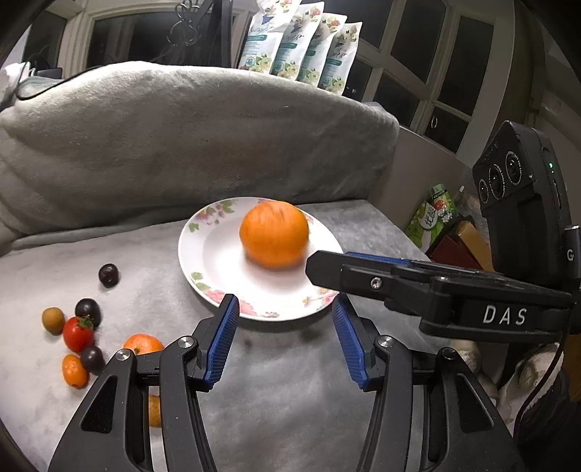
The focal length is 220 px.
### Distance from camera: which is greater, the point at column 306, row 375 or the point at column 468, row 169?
The point at column 468, row 169

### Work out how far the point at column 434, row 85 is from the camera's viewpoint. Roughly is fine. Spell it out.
One thousand two hundred twenty-three millimetres

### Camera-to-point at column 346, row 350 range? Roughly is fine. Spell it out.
Eighty-seven millimetres

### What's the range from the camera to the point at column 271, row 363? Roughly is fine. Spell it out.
One hundred sixty-nine millimetres

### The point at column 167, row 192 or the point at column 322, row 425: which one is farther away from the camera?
The point at column 167, row 192

